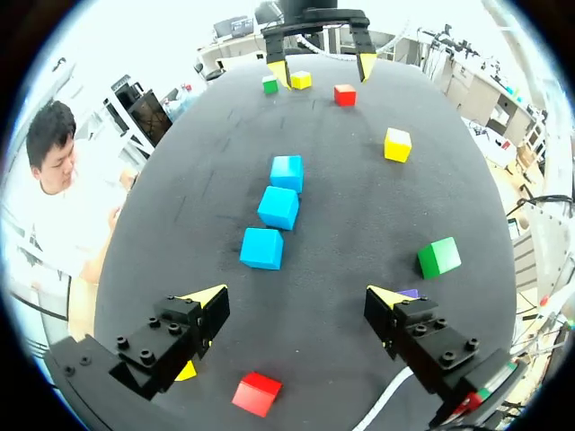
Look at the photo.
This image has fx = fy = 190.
the spot at (437, 277) depth estimate: 149 mm
lens-to-spot at (361, 352) distance: 131 mm
the spot at (205, 235) depth (from camera): 203 mm
camera depth of the spot at (390, 182): 204 mm
nearer the camera, the spot at (382, 294) or the spot at (160, 182): The spot at (382, 294)
